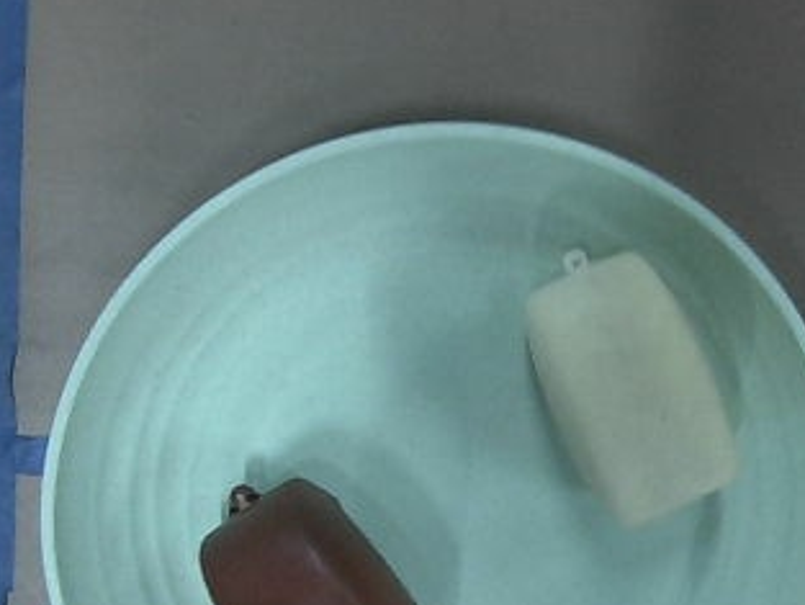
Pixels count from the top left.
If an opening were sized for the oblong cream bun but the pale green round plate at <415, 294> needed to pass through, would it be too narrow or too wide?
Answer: too narrow
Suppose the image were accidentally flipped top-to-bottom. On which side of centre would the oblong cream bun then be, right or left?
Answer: right
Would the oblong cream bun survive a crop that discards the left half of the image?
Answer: yes
